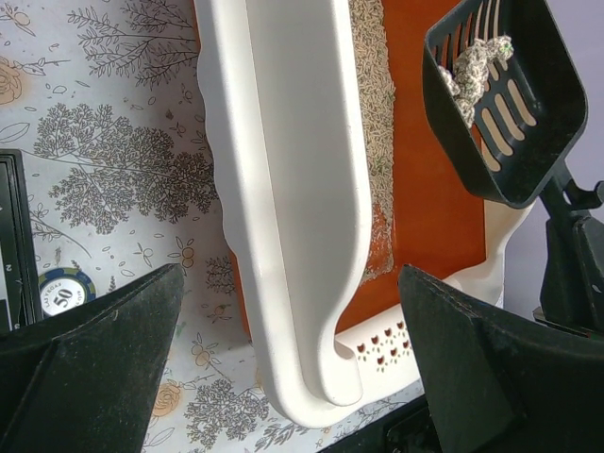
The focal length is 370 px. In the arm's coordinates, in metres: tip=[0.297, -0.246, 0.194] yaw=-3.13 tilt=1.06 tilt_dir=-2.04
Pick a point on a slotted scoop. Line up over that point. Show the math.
Slotted scoop: pixel (531, 110)
Going straight down, the gripper lands at: (150, 252)
Gap right in the picture ≈ 0.170 m
Gap up in the picture ≈ 0.095 m
Picture right, in the arm's axes = (cos(yaw), sin(yaw)) = (cos(-3.13), sin(-3.13)) = (-1.000, -0.012)
Picture up, in the arm's axes = (-sin(yaw), cos(yaw)) = (0.012, -1.000)
Move = gap right · picture right + gap up · picture up = 0.170 · (-1.000, -0.012) + 0.095 · (0.012, -1.000) = (-0.169, -0.097) m
Target = tip + move = (0.297, -0.246) + (-0.169, -0.097) = (0.128, -0.343) m
Length of the move = √((-0.169)² + (-0.097)²) = 0.195 m
Already lined up (within 0.02 m)? 0.195 ≥ 0.02, so no
